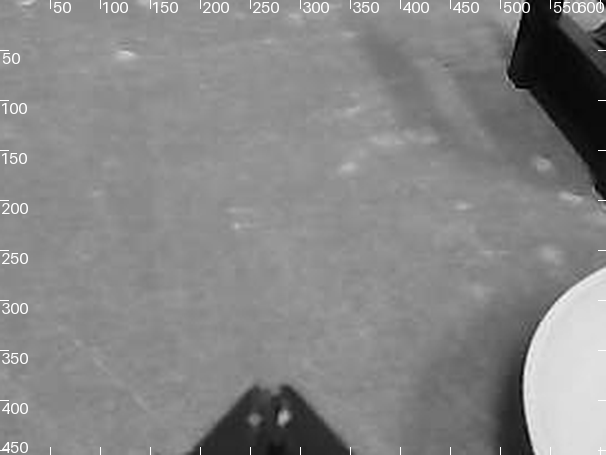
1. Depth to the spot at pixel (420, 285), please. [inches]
around 13.8 inches
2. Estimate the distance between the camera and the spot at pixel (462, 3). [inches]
around 22.7 inches
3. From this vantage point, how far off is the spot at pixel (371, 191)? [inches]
around 15.6 inches
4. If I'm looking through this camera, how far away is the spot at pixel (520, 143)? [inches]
around 17.4 inches
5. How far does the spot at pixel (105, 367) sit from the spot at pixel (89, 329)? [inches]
around 0.7 inches
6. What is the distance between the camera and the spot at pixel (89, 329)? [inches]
around 12.3 inches
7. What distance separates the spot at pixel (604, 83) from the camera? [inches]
around 16.4 inches
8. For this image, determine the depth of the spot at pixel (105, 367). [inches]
around 11.8 inches
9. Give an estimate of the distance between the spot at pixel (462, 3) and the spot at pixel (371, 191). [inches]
around 8.7 inches
